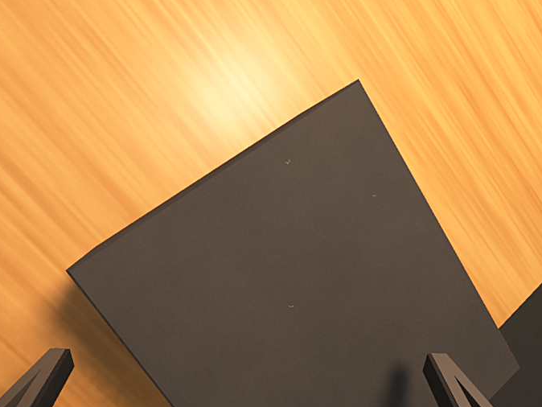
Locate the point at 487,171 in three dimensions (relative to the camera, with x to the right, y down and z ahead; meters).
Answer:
(0.119, -0.018, 0.208)

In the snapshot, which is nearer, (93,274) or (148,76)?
(93,274)

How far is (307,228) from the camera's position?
0.12m

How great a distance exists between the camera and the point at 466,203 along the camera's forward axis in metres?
0.20

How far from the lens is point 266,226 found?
11.4 centimetres

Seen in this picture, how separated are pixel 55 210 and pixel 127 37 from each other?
0.07m

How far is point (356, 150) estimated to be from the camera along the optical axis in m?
0.12

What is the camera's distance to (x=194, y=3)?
0.16 m

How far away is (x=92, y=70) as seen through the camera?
0.15 meters

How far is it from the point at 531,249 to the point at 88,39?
0.25 m

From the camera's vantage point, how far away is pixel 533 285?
0.717 feet

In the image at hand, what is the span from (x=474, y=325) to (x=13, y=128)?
186 millimetres

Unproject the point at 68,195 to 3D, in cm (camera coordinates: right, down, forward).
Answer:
(-7.9, -0.3, 14.6)

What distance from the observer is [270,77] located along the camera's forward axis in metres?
0.17

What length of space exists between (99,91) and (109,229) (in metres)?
0.06

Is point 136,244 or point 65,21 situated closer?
point 136,244

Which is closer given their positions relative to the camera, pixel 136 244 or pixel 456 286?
pixel 136 244
